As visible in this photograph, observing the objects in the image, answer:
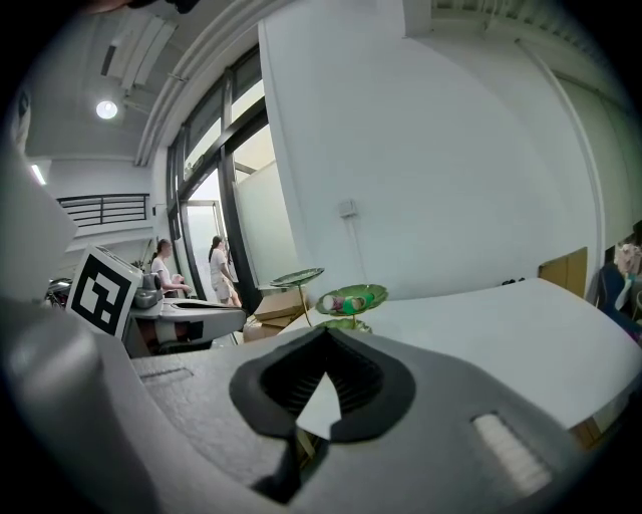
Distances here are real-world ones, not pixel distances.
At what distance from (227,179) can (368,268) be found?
1.79 m

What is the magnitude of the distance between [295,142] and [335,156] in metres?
0.30

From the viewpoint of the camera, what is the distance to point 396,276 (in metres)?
0.73

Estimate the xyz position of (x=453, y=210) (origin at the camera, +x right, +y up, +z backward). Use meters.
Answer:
(0.613, 0.205, -0.577)

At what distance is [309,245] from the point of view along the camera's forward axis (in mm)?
899

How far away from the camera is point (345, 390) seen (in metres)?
0.08

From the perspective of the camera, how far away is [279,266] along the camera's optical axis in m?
1.42

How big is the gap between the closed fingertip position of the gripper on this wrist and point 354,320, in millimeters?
339

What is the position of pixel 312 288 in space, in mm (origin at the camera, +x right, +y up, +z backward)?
(-73, -216, -923)

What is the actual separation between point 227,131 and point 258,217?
120.7 centimetres

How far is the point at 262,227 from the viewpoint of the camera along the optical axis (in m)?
1.44

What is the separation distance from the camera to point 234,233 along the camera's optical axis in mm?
1507

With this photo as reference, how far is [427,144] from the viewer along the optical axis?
56.3cm

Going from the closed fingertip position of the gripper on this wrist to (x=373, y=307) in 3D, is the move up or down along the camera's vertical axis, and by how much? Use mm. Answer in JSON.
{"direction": "down", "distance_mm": 70}

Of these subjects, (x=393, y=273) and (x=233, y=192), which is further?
(x=233, y=192)

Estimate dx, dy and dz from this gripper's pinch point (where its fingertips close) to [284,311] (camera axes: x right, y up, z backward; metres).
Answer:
(-0.215, -0.269, -0.691)

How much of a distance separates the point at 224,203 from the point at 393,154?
173.2cm

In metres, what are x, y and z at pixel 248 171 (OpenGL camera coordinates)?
(-0.834, 0.905, -1.447)

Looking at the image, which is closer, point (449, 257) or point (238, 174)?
point (449, 257)

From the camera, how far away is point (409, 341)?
37.9cm

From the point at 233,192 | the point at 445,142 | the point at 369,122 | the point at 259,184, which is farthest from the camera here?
the point at 233,192

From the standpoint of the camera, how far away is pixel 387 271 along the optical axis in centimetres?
75.2

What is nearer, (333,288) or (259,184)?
(333,288)

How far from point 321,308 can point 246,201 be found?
5.153 feet

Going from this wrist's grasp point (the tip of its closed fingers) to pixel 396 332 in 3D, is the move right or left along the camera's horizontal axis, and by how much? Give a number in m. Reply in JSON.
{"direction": "right", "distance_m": 0.245}

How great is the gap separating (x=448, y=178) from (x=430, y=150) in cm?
16.3

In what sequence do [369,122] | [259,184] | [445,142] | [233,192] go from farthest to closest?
[233,192]
[259,184]
[369,122]
[445,142]
